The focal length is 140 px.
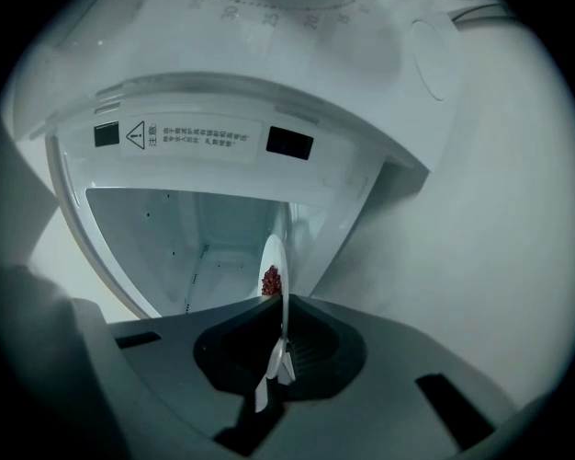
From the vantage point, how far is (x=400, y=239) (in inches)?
3.10

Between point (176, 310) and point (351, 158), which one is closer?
point (351, 158)

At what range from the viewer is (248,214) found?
363 millimetres

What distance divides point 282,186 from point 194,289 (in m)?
0.335

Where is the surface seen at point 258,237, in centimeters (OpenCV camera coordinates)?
(-8.7, 2.4, 41.2)

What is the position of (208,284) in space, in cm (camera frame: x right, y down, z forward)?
(-19.8, 13.6, 30.6)

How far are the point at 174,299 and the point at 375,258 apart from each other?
12.77 inches

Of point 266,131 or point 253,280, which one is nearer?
point 266,131

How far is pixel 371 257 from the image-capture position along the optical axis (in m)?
0.102

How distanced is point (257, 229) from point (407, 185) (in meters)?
0.362

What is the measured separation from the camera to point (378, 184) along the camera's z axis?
97mm

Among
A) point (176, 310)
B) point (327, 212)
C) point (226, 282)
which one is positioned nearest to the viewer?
point (327, 212)

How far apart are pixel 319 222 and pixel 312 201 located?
0.078ft

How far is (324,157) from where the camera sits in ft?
0.226

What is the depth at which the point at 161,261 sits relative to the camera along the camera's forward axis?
195 millimetres

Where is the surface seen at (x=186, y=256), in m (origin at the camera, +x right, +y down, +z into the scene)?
(-0.239, 0.062, 0.283)

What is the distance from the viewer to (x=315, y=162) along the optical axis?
70 millimetres

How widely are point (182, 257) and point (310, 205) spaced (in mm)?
318

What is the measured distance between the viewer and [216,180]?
6.6 centimetres

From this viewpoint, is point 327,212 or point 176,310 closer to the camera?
point 327,212

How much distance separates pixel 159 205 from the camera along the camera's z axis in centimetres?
17.7

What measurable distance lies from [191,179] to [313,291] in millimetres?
187

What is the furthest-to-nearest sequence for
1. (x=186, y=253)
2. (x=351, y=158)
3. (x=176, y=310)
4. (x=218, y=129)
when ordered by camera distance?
(x=186, y=253)
(x=176, y=310)
(x=351, y=158)
(x=218, y=129)
